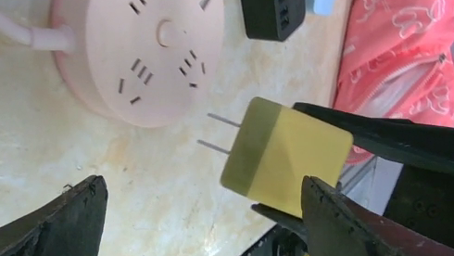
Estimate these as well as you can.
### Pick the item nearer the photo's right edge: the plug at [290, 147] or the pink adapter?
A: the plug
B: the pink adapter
A

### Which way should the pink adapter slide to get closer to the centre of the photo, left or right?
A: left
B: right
B

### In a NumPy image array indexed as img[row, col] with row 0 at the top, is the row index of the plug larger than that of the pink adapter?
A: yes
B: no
A

